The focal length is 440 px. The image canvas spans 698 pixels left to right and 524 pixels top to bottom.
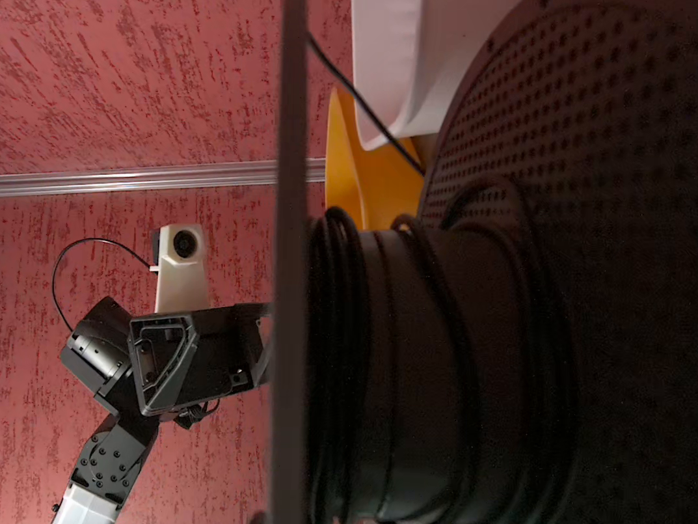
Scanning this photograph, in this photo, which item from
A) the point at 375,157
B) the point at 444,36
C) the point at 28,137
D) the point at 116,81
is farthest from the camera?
the point at 28,137

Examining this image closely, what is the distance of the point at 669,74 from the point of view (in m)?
0.093

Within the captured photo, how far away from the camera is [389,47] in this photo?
0.364 metres

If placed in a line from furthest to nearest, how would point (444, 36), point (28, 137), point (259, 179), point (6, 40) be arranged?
1. point (259, 179)
2. point (28, 137)
3. point (6, 40)
4. point (444, 36)

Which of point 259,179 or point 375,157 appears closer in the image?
point 375,157

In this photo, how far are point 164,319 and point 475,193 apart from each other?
0.229 m

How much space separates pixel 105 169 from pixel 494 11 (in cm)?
87.0

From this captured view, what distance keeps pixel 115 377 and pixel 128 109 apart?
49.5 centimetres

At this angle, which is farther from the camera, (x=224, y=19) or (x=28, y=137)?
(x=28, y=137)

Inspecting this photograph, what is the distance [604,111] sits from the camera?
10.7cm

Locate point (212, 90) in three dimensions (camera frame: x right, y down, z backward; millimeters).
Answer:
(-220, -253, -683)

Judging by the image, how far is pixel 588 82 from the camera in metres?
0.111

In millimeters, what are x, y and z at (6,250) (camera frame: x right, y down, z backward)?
(-725, -25, -822)

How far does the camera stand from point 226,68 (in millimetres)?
642

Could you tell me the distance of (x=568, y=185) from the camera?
118 mm

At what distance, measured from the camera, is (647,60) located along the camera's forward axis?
98mm

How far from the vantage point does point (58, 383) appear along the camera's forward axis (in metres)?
0.783

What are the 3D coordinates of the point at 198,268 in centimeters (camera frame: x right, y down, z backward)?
(-13.1, 0.5, -36.1)

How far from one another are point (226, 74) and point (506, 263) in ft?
2.071

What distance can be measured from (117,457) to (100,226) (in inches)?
25.54

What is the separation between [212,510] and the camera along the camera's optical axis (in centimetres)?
77.8

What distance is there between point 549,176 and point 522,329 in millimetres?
37
